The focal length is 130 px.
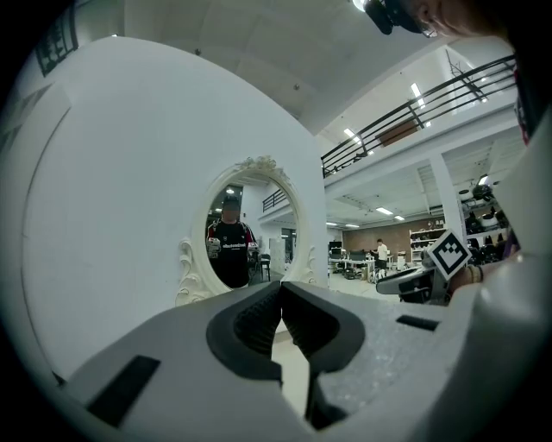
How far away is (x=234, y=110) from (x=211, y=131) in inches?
9.04

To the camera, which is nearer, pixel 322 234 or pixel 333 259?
pixel 322 234

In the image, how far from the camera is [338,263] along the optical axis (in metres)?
5.621

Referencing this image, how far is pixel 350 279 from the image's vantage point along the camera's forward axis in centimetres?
465.5

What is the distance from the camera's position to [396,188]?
8.686 ft

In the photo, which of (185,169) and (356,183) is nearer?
(185,169)

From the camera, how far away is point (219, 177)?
0.506m

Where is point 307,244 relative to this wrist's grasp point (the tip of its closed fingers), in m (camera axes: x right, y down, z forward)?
(0.151, 0.083, 0.563)

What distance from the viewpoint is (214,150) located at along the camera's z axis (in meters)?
0.523

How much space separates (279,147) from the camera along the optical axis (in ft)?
2.392

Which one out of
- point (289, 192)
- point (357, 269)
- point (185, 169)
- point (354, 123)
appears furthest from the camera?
point (357, 269)

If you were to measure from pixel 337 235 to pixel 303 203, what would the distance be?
5.736 m

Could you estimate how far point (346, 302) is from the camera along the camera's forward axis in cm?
6.6

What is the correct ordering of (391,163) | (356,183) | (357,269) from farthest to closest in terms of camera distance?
(357,269)
(356,183)
(391,163)

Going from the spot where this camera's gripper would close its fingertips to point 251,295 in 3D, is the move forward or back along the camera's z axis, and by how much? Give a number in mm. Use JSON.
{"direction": "back", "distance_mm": 28}

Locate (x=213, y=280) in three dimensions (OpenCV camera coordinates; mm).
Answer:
(-239, 229, 434)

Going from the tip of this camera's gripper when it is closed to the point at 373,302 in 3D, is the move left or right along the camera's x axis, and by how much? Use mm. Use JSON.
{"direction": "right", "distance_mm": 49}

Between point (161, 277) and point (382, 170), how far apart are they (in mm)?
3136

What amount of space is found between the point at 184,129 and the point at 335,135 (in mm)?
5883

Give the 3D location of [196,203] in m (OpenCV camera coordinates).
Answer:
(-0.319, -0.062, 0.463)

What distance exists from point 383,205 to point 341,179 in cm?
258.7

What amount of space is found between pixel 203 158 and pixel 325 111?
4.704 m

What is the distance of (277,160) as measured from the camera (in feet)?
2.281

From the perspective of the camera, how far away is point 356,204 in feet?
12.720

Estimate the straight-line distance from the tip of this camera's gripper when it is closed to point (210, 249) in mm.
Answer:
461

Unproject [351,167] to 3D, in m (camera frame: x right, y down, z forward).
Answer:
(1.621, -1.141, 2.525)

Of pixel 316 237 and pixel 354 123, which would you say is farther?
pixel 354 123
